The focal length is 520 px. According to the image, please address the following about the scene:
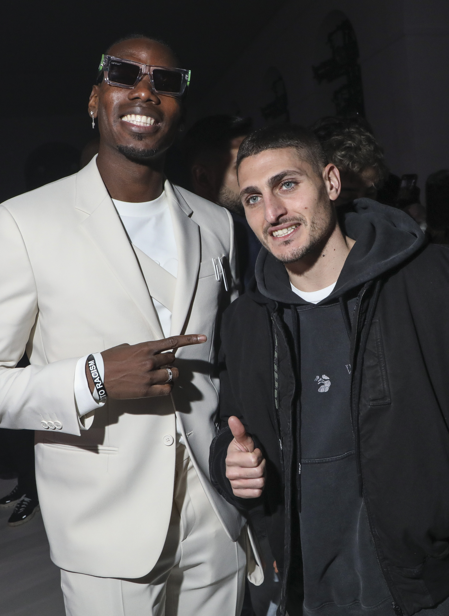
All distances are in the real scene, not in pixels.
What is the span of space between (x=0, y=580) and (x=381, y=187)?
11.0 ft

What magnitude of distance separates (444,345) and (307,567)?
32.5 inches

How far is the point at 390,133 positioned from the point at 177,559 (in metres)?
6.07

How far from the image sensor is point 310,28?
7.98 meters

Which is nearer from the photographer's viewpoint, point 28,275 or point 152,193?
point 28,275

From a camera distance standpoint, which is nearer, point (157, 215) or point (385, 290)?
point (385, 290)

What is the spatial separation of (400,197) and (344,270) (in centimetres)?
293

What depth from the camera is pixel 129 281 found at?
5.40 ft

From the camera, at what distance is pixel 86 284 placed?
1.62m

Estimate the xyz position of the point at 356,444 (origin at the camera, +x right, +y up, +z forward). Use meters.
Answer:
(0.39, -0.40, 1.53)

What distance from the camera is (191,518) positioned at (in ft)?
5.68

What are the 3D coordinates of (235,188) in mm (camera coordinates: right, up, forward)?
(59, 632, 2740)

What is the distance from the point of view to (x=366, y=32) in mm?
6703

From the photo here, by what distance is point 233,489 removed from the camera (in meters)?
1.58

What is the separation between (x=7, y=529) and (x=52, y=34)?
302 inches

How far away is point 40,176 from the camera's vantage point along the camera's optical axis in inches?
429

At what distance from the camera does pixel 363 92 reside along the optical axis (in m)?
7.02

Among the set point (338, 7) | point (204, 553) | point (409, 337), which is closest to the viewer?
point (409, 337)

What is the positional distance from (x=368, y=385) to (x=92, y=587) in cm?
106

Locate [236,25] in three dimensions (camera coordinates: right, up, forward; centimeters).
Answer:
(21, 506, 925)

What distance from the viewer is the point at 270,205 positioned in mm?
1785

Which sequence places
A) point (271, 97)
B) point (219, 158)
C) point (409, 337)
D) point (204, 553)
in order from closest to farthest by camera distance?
point (409, 337) → point (204, 553) → point (219, 158) → point (271, 97)
